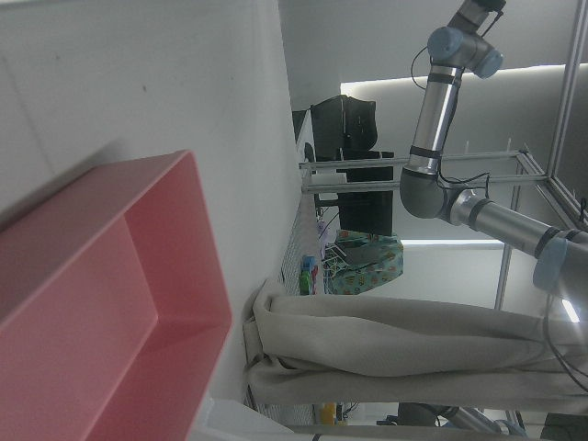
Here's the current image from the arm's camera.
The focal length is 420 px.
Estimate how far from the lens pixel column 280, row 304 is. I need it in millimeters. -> about 981 millimeters
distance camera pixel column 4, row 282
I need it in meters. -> about 0.249 meters
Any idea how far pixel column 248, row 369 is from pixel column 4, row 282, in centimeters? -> about 74.4 centimeters
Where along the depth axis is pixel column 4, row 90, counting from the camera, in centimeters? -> about 33.4 centimeters
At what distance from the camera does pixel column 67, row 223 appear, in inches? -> about 12.4 inches
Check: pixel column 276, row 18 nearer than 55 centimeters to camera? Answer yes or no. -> no
